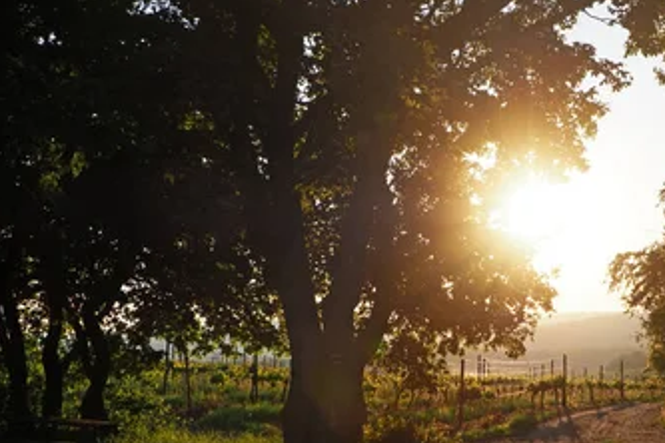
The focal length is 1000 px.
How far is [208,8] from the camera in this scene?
14757 mm

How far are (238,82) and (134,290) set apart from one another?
777 centimetres

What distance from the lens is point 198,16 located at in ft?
48.4

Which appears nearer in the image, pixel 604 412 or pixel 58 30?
pixel 58 30

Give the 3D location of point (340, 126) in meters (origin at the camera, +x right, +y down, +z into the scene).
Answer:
(0.13, -1.48, 15.72)

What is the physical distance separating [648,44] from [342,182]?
587cm

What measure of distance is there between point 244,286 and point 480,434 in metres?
15.1

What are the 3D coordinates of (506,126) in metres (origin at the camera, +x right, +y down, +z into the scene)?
(2.89, -1.58, 16.46)

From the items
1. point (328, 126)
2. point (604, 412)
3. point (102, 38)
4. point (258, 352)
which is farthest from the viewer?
point (604, 412)

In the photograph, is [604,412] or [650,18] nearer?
[650,18]

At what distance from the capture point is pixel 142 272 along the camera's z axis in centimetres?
2056

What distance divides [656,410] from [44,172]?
33583 millimetres

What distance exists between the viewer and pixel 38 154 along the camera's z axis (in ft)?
51.8

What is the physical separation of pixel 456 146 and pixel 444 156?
209 centimetres

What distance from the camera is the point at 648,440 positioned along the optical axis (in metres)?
27.8

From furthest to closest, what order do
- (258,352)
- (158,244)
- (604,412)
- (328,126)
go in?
(604,412) > (258,352) > (158,244) > (328,126)

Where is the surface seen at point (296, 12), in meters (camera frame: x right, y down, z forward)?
(-0.49, -2.90, 14.03)

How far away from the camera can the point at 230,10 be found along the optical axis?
588 inches

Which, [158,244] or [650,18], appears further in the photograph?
[158,244]

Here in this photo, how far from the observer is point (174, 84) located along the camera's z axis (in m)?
14.0

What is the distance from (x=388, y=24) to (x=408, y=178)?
28.4 ft

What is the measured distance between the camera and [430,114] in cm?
1527

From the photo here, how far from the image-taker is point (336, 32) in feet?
45.0
